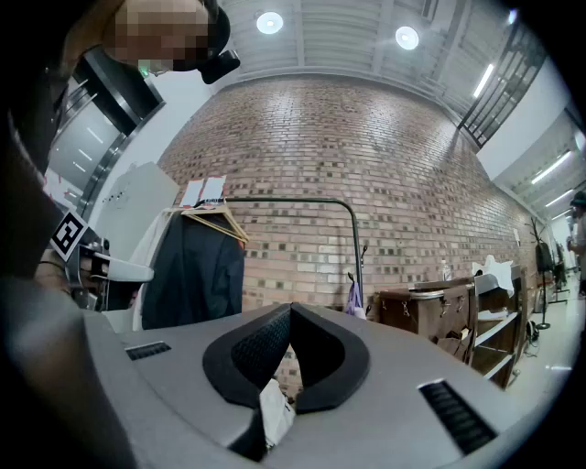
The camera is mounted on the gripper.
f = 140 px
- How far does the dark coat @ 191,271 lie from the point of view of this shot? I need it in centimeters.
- 55.7 centimeters
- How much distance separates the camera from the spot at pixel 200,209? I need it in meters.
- 0.638 meters
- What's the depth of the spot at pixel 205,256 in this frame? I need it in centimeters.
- 63.2 centimeters
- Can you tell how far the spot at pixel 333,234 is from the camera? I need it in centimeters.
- 90.5 centimeters
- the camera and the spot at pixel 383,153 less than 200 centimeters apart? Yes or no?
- Yes
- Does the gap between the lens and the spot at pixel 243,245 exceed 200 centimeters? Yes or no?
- No
